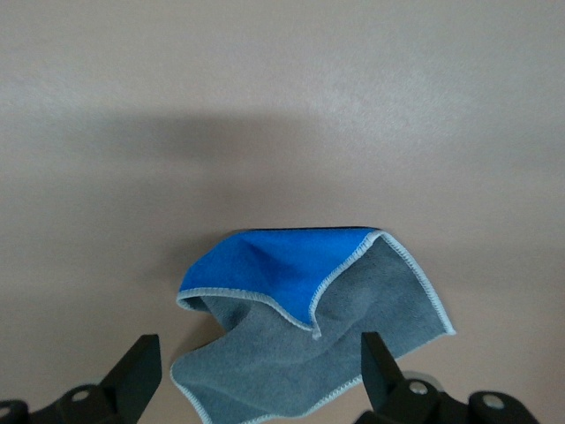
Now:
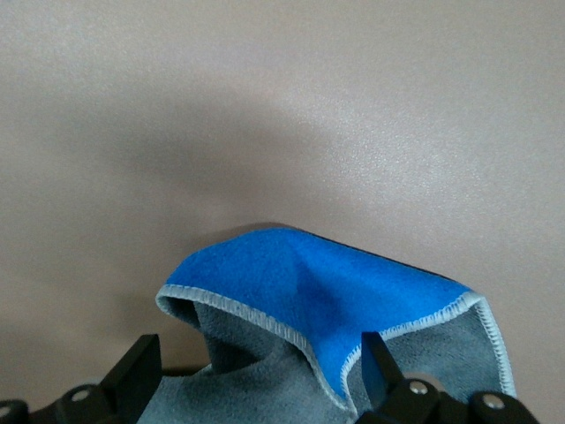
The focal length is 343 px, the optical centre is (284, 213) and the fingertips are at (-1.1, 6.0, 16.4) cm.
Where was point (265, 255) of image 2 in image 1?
[230, 254]
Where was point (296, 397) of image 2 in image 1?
[277, 332]
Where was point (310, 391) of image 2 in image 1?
[288, 326]
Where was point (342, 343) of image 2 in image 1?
[304, 291]
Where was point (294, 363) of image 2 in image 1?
[267, 312]
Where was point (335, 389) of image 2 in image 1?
[303, 320]
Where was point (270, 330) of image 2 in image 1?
[244, 298]
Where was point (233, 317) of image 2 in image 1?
[222, 297]
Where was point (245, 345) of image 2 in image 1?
[238, 312]
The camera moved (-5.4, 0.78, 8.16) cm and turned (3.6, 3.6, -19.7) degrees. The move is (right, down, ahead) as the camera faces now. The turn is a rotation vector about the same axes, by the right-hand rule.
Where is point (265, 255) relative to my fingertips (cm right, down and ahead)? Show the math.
In image 1: (230, 254)
Lens distortion: small
Corrected for the turn = (230, 254) rotated by (-3.6, -3.6, 19.7) degrees = (193, 251)
Shift in x = 193 - 265 = -72 px
Pixels from centre = 193 - 284 = -91 px
Depth = (focal length × move right - pixels from centre × move ahead) / shift = (343 × (-5.4) - (-91) × 8.16) / (-72) = (-1852.2 - (-742.56)) / (-72) = -1109.64 / (-72) = 15.4 cm
Right of the camera = (x - centre x) × depth / focal length = (265 - 284) × 15.4 / 343 = -0.9 cm
Down from the camera = (y - centre y) × depth / focal length = (255 - 213) × 15.4 / 343 = 1.9 cm
From the fingertips = (right, down, depth) - fingertips = (-0.9, 1.9, 15.4) - (-1.1, 6.0, 16.4) = (0.2, -4.1, -1.0) cm
If I closed now, would that point be between the fingertips? no
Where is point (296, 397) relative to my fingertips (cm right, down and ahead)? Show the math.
In image 1: (277, 332)
Lens distortion: small
Corrected for the turn = (277, 332) rotated by (-3.6, -3.6, 19.7) degrees = (211, 344)
Shift in x = 211 - 296 = -85 px
Pixels from centre = 211 - 284 = -73 px
Depth = (focal length × move right - pixels from centre × move ahead) / shift = (343 × (-5.4) - (-73) × 8.16) / (-85) = (-1852.2 - (-595.68)) / (-85) = -1256.52 / (-85) = 14.8 cm
Right of the camera = (x - centre x) × depth / focal length = (296 - 284) × 14.8 / 343 = 0.5 cm
Down from the camera = (y - centre y) × depth / focal length = (397 - 213) × 14.8 / 343 = 7.9 cm
From the fingertips = (right, down, depth) - fingertips = (0.5, 7.9, 14.8) - (-1.1, 6.0, 16.4) = (1.6, 1.9, -1.6) cm
If I closed now, would that point be between the fingertips? maybe
